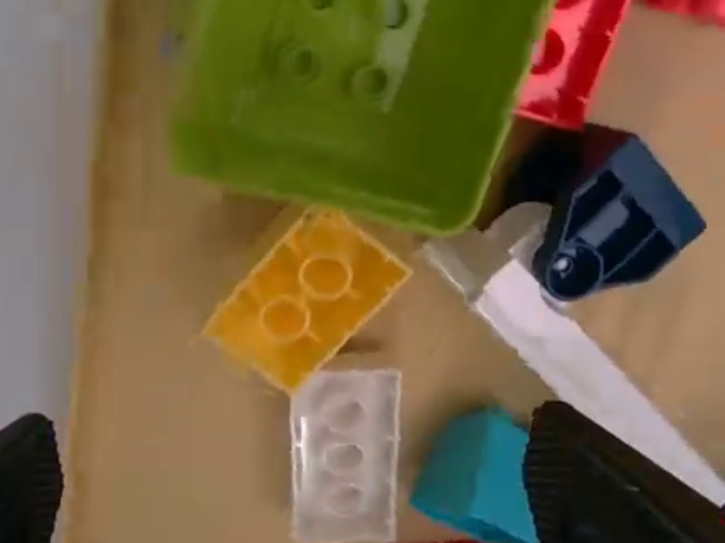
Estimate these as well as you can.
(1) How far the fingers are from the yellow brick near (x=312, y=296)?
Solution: I estimate 7.4 centimetres.
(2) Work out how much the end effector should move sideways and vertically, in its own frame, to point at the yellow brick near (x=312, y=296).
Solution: Shift 0.5 centimetres to the right and 2.2 centimetres down.
